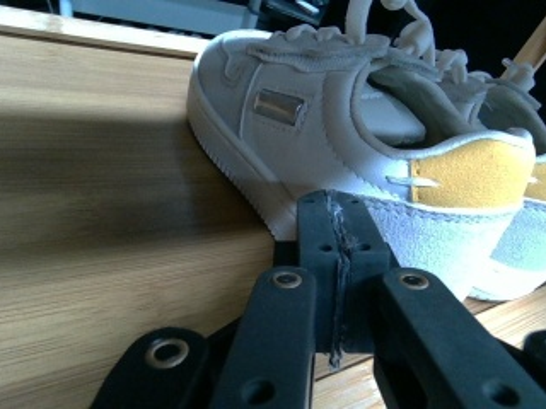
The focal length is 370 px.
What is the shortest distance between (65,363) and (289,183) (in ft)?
0.249

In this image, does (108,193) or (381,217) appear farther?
(108,193)

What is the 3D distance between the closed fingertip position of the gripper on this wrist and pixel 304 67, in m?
0.053

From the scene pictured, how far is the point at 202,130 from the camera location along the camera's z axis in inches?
6.17

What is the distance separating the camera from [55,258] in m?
0.109

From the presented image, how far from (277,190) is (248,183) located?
2.0 centimetres

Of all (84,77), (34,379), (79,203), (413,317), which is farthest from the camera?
(84,77)

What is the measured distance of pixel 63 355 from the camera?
0.092 meters

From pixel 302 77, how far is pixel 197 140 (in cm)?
6.8

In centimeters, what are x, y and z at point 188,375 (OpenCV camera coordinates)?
(-1.2, 2.4, 5.3)

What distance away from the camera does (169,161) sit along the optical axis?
15.3 centimetres

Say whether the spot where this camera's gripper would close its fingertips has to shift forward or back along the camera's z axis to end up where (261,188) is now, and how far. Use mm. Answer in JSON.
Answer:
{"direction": "forward", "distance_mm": 25}

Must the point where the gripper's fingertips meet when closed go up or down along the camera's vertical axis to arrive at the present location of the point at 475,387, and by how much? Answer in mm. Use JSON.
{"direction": "down", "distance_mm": 16}

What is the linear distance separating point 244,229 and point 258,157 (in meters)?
0.027

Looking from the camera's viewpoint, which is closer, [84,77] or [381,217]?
[381,217]

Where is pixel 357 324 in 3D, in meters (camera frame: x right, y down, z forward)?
(0.018, 0.026, 0.078)

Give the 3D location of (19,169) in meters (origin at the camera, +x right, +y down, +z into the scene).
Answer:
(-0.084, -0.012, 0.127)

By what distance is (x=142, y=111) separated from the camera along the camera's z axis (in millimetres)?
171

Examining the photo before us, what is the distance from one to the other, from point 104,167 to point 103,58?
0.082 metres

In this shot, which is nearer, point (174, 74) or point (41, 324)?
point (41, 324)

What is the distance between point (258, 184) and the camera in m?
0.138

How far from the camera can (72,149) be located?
141 millimetres

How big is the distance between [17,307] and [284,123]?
3.54 inches

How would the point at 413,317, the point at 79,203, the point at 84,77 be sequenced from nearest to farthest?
the point at 413,317, the point at 79,203, the point at 84,77

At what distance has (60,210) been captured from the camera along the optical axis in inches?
4.75

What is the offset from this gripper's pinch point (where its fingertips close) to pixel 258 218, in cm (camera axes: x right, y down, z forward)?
(-2.2, -0.2, 3.3)

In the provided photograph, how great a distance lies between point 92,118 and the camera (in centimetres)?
15.7
